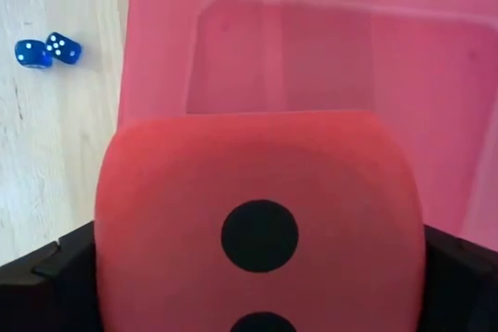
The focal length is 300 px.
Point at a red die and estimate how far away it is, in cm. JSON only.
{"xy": [257, 221], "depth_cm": 6.3}
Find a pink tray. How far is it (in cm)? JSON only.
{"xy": [344, 64], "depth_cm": 16.4}
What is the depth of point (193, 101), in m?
0.177
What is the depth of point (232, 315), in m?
0.064
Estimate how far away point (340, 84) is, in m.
0.166
